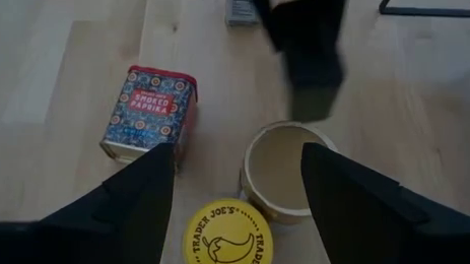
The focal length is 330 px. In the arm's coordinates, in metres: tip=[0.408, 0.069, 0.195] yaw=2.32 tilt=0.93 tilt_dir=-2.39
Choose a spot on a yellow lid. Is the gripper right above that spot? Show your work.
Yellow lid: pixel (227, 241)
Going straight down, the gripper lands at: (226, 217)
Gap right in the picture ~ 0.001 m
Gap up in the picture ~ -0.012 m
Picture right, in the arm's axes = (cos(yaw), sin(yaw)) = (cos(2.32), sin(2.32)) = (-0.681, 0.732)
Picture up, in the arm's axes = (-sin(yaw), cos(yaw)) = (-0.732, -0.681)
Move = gap right * picture right + gap up * picture up = 0.001 * (-0.681, 0.732) + (-0.012) * (-0.732, -0.681) = (0.008, 0.009) m
New position = tip + move = (0.408, 0.069) + (0.008, 0.009) = (0.416, 0.078) m
Length of the move = sqrt(0.008**2 + 0.009**2) = 0.012 m
Lined up (within 0.02 m)? 0.012 < 0.02, so yes
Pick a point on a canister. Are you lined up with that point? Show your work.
Canister: pixel (286, 169)
Going straight down, the gripper lands at: (226, 217)
Gap right in the picture ~ 0.037 m
Gap up in the picture ~ 0.028 m
Picture right, in the arm's axes = (cos(yaw), sin(yaw)) = (cos(2.32), sin(2.32)) = (-0.681, 0.732)
Picture up, in the arm's axes = (-sin(yaw), cos(yaw)) = (-0.732, -0.681)
Move = gap right * picture right + gap up * picture up = 0.037 * (-0.681, 0.732) + 0.028 * (-0.732, -0.681) = (-0.046, 0.008) m
New position = tip + move = (0.408, 0.069) + (-0.046, 0.008) = (0.362, 0.077) m
Length of the move = sqrt((-0.046)**2 + 0.008**2) = 0.047 m
Lined up (within 0.02 m)? 0.047 >= 0.02, so no
